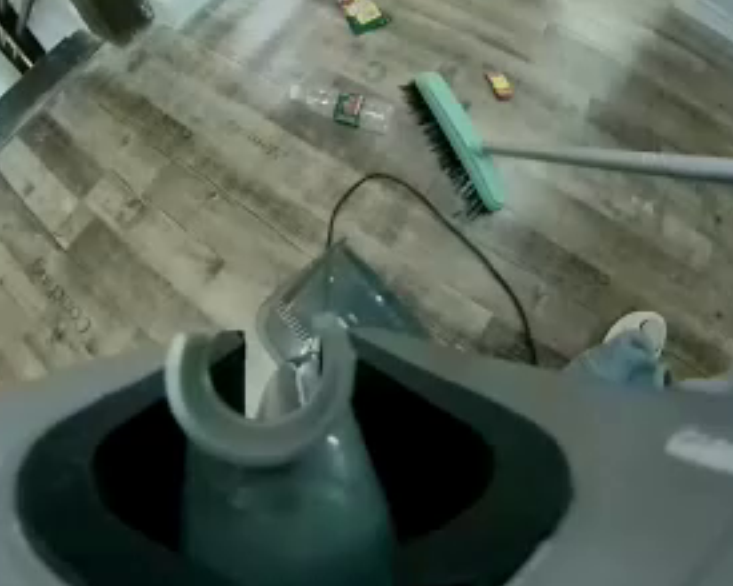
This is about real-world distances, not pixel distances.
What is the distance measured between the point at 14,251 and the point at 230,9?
0.864 meters

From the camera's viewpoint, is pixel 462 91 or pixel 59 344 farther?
pixel 462 91

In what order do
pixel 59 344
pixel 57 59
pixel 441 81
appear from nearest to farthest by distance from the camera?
1. pixel 441 81
2. pixel 59 344
3. pixel 57 59

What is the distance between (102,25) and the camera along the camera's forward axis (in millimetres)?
723

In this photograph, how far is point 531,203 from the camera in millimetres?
840

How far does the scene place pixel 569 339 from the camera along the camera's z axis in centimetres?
80.2

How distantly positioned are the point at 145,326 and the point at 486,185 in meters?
0.655

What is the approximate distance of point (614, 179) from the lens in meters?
0.870

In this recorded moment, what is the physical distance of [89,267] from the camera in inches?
28.69

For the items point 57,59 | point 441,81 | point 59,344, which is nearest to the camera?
point 441,81

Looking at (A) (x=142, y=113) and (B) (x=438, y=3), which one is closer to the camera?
(A) (x=142, y=113)

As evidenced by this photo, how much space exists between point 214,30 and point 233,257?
0.641m

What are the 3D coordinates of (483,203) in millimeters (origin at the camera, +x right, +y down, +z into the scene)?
(184, -130, 624)

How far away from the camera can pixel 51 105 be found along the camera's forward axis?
0.771m

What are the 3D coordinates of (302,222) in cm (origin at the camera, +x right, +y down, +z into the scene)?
(-12.4, -13.6, 79.1)

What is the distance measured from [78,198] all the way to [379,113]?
0.723 meters

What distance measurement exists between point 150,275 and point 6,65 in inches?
189.43

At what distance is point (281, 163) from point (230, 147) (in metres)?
0.123

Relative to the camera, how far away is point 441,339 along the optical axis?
78.2 centimetres

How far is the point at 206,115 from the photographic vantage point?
2.652 feet

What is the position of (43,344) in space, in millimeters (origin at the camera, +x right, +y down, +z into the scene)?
(-637, 157, 696)

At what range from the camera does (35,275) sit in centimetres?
71.2
